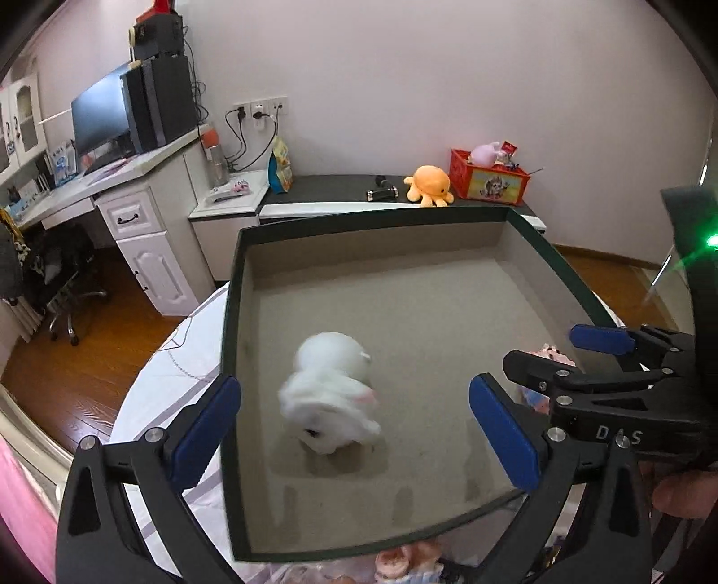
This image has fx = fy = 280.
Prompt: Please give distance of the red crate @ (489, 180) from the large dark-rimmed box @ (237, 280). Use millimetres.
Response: Roughly 1140 millimetres

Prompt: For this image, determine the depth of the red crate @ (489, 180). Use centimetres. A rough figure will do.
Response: Roughly 99 centimetres

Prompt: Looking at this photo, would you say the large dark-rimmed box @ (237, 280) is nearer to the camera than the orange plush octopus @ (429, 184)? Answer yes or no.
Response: Yes

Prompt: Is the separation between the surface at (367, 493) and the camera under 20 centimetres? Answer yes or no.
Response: Yes

